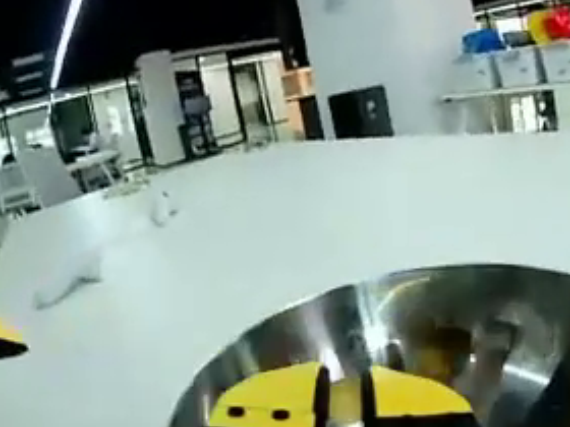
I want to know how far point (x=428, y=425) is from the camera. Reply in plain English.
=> Point (x=428, y=425) appears at a camera distance of 0.076 meters.
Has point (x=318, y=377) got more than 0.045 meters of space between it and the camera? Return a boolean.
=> true
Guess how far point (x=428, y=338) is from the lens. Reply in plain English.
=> In this image, the depth of point (x=428, y=338) is roughly 0.204 meters.
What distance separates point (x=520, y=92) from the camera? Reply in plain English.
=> From the lens, point (x=520, y=92) is about 2.107 meters away.
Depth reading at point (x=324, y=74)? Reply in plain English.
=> From the viewpoint of this photo, point (x=324, y=74) is 3.330 meters away.
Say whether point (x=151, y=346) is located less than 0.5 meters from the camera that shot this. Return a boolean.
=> true
